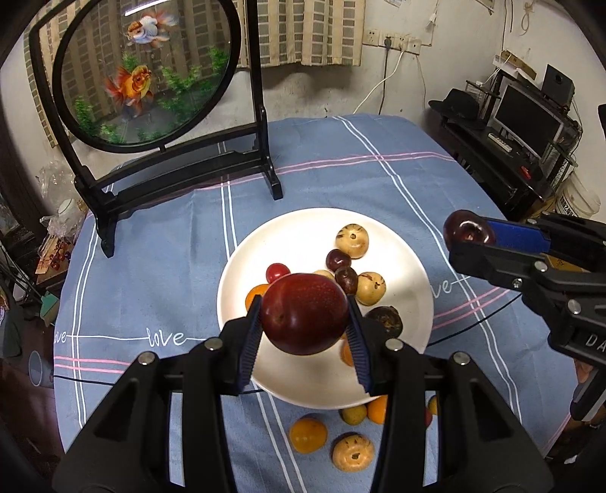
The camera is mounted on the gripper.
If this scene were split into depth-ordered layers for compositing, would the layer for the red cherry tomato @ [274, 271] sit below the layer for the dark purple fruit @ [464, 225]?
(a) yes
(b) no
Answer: (a) yes
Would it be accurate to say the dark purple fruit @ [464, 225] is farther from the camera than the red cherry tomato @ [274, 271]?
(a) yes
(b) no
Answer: (b) no
